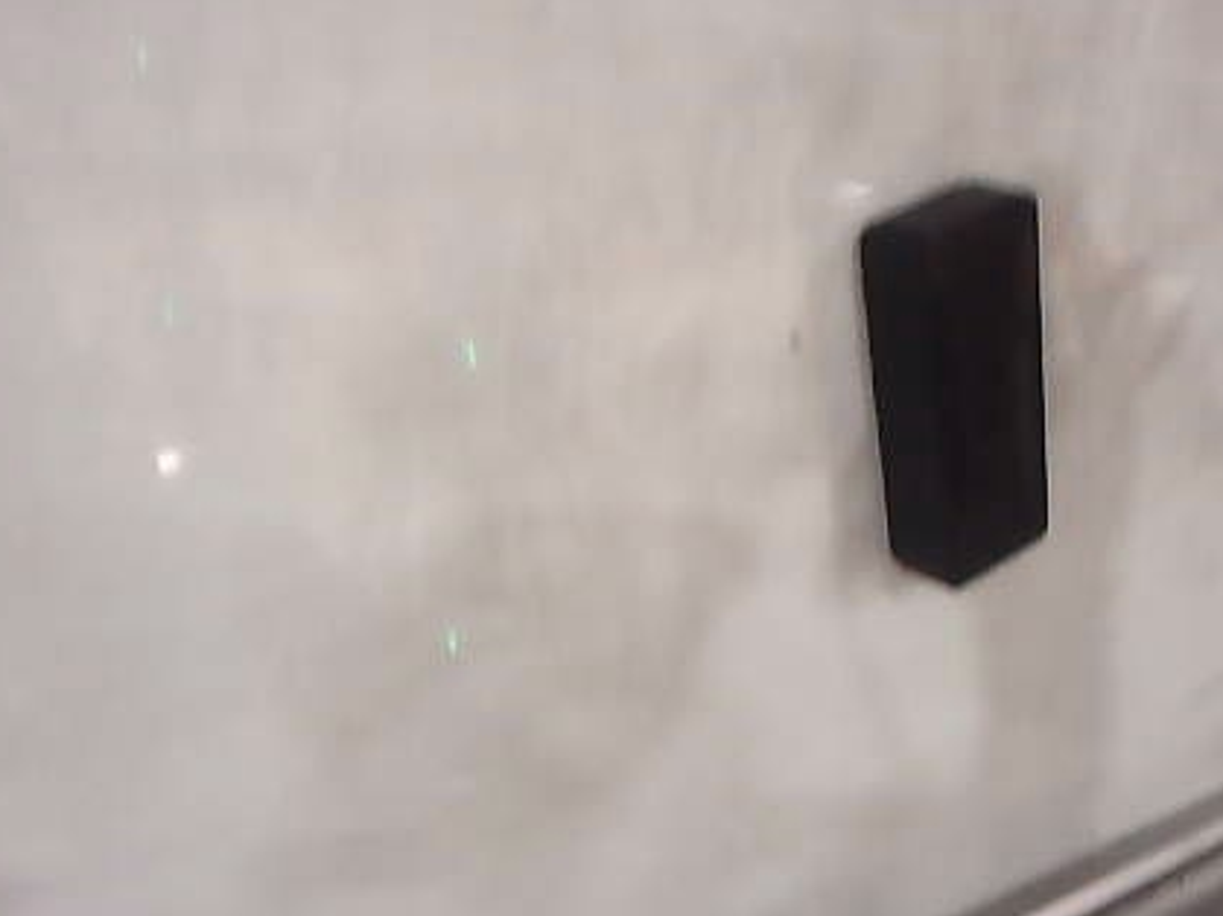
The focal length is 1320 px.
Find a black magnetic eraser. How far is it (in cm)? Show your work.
Location: (955, 383)
Edge pixels: (943, 186), (958, 588)
Apparent size = sqrt((958 - 943)^2 + (588 - 186)^2) = 402 px
Real size: about 13.4 cm
Depth = focal length * real size / apparent size = 1320 * 13.4 / 402 = 44.0 cm
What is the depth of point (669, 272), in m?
0.363
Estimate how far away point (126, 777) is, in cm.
32.7
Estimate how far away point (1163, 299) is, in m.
0.495
